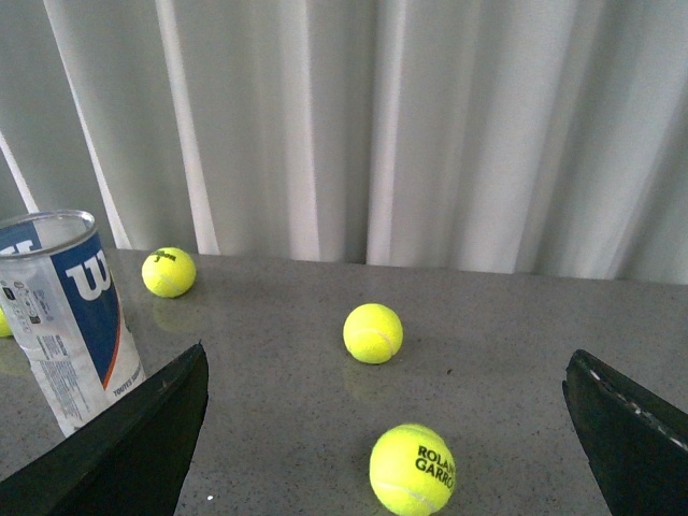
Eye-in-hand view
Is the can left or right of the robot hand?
left
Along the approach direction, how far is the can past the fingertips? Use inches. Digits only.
6.2
